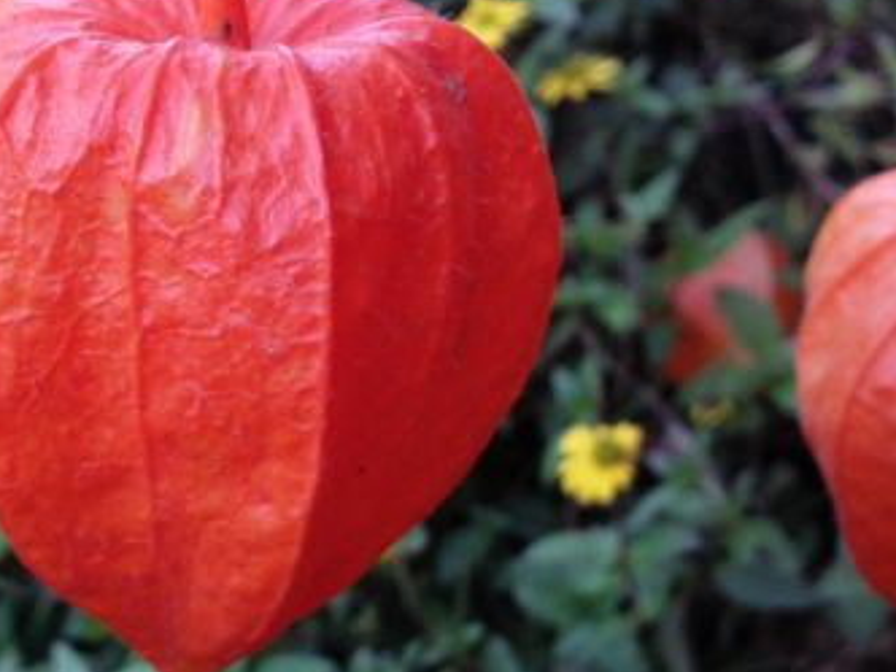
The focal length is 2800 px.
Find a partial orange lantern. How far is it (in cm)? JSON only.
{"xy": [705, 306], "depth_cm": 41.6}
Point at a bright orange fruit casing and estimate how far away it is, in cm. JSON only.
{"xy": [230, 290], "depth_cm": 19.4}
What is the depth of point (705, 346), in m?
0.416
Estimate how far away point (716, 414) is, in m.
0.404
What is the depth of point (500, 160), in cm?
20.3
